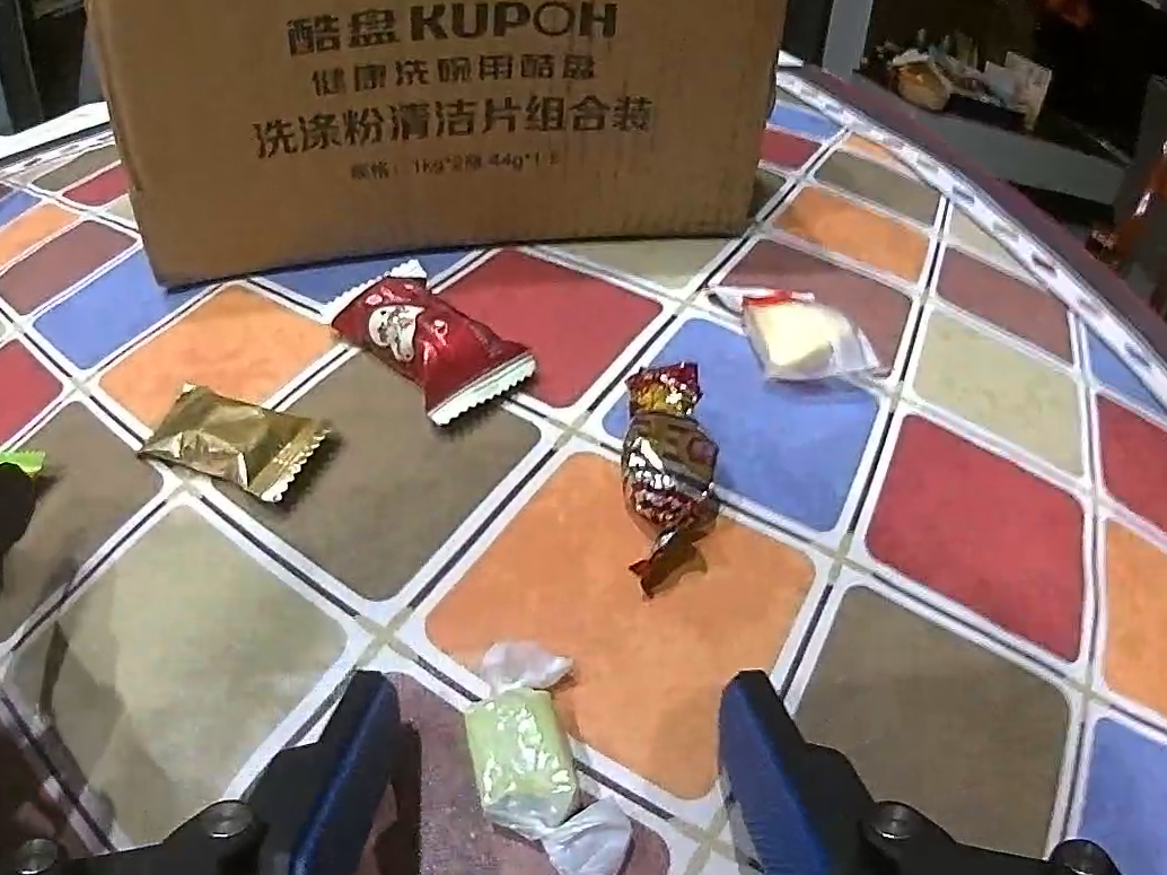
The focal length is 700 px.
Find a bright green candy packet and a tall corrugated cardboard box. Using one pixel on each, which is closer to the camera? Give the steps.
Bright green candy packet: pixel (526, 781), depth ~ 11.4 cm
Tall corrugated cardboard box: pixel (457, 42), depth ~ 18.2 cm
Depths: 11.4 < 18.2
Closer to the camera: bright green candy packet
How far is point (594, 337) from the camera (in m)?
0.213
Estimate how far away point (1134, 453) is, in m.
0.192
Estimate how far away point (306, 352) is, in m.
0.205
